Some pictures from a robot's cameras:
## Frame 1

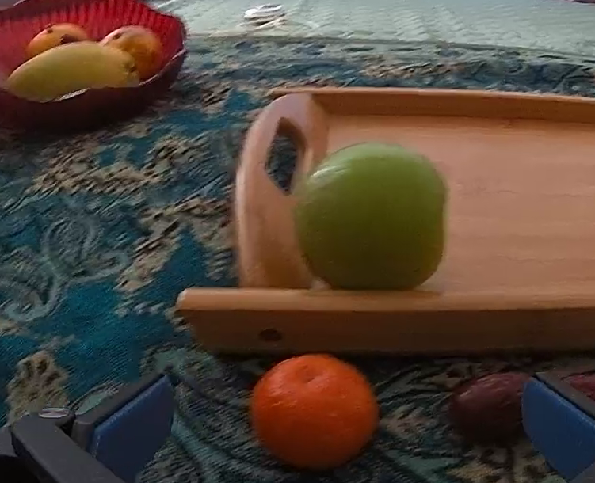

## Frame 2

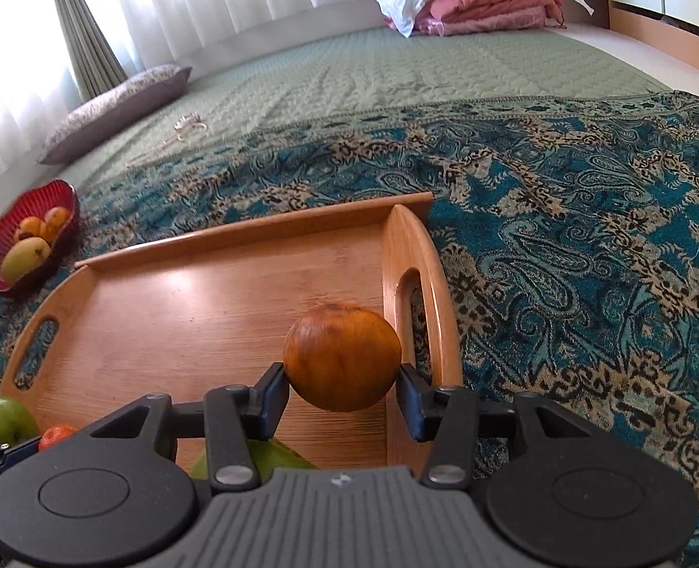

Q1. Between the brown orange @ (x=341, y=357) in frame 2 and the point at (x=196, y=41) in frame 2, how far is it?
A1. The distance is about 170.2 cm.

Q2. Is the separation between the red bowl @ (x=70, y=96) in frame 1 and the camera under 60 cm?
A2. yes

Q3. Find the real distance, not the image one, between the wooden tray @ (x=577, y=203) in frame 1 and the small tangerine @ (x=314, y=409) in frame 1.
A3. I'd say 20.4 cm.

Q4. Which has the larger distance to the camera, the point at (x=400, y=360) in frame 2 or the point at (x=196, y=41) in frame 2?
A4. The point at (x=196, y=41) in frame 2 sits farther back.

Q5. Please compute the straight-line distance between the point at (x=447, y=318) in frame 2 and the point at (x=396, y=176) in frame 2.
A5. About 20.9 cm.

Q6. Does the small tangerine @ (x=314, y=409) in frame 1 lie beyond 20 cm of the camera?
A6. no

